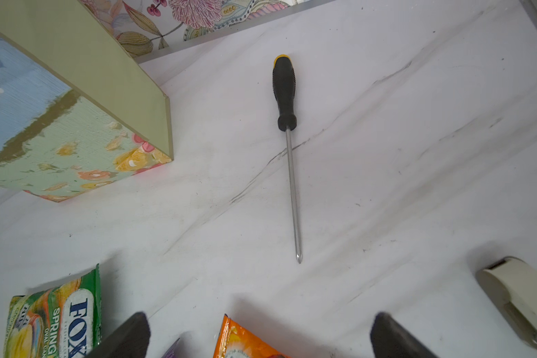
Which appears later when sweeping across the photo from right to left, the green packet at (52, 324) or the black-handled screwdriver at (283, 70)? the green packet
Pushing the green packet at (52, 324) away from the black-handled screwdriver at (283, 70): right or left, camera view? left
